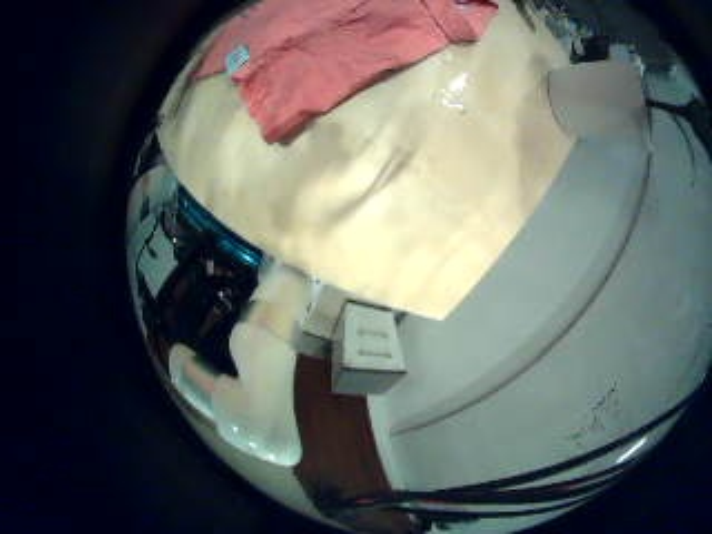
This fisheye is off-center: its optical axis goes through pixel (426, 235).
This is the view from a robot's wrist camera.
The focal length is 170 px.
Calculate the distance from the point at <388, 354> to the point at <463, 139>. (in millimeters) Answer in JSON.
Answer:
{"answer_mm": 1164}
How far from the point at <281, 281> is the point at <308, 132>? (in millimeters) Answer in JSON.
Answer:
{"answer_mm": 220}
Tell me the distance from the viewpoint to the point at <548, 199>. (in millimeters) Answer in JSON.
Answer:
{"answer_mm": 737}
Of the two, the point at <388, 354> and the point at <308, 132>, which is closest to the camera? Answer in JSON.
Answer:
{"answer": "point at <308, 132>"}
